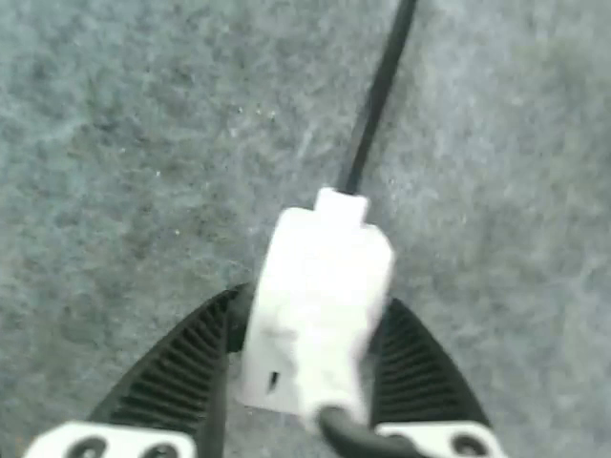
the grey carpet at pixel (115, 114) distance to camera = 13 centimeters
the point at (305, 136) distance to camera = 13 centimeters
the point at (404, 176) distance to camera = 13 centimeters
